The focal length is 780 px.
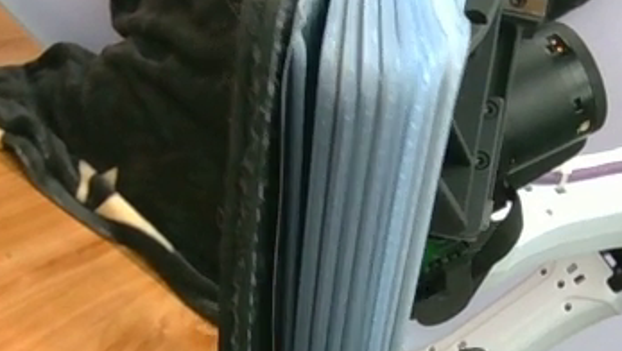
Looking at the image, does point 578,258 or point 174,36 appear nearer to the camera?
point 578,258

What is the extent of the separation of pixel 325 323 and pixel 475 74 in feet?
0.57

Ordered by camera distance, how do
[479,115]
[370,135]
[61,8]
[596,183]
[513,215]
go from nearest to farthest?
[370,135]
[479,115]
[513,215]
[596,183]
[61,8]

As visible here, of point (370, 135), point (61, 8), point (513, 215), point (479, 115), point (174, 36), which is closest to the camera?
point (370, 135)

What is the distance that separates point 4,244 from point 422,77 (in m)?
0.65

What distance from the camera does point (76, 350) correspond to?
2.080ft

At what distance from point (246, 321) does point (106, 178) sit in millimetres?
695

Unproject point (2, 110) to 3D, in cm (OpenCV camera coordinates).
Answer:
(-29.1, -6.0, 76.6)

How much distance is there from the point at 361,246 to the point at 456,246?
27.7cm

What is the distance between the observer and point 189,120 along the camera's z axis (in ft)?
2.37

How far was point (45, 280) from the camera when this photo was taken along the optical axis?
66.9cm

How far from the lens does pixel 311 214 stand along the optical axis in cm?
8.8

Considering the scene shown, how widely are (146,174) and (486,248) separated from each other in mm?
438

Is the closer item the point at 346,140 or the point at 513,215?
the point at 346,140

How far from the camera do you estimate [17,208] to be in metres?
0.71

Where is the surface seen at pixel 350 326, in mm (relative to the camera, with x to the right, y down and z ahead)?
(5, 19, 94)

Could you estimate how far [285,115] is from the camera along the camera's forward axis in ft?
0.28

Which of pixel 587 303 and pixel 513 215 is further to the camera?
pixel 587 303

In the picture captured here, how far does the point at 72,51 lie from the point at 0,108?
107mm

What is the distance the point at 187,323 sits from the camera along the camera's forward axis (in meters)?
0.74

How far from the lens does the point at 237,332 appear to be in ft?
0.30

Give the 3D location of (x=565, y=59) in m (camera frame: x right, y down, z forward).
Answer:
(0.111, -0.050, 0.336)

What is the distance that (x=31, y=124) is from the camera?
76.7cm
